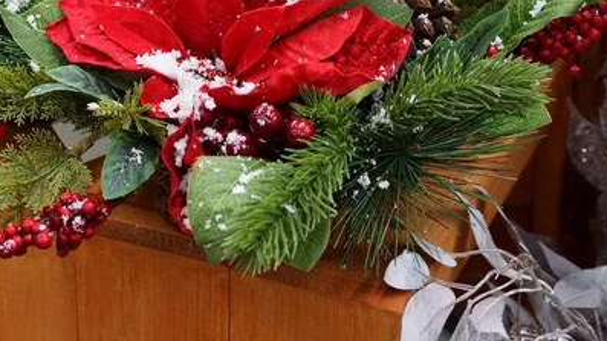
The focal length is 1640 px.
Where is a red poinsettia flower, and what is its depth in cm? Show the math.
Pixel: (228, 40)
Edges: (63, 49), (405, 31)
Size in pixels = √((405 - 63)² + (49 - 31)²) = 342 px
Actual size ≈ 19.6 cm
Depth = focal length · actual size / size in pixels = 1640 · 19.6 / 342 = 94.0 cm
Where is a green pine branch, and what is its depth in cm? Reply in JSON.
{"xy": [2, 185], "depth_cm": 92.1}
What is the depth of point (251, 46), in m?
0.932
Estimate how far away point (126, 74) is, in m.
0.955
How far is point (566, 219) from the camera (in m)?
1.252
